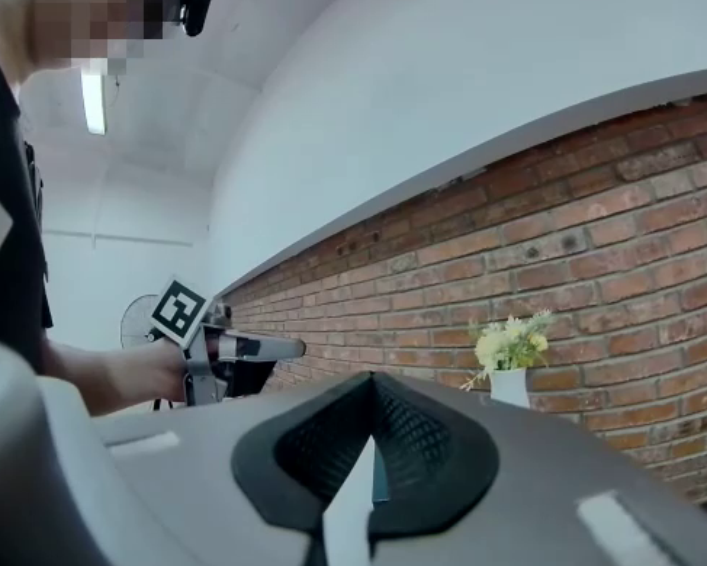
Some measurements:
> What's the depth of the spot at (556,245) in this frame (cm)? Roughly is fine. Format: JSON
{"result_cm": 36}
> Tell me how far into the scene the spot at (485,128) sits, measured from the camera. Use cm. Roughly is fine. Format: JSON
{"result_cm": 34}
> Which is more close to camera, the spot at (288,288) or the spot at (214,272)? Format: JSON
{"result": "spot at (288,288)"}
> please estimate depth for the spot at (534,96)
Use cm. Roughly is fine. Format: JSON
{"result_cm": 25}
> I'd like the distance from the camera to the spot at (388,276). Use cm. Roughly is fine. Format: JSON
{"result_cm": 71}
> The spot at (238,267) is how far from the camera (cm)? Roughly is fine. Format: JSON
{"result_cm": 149}
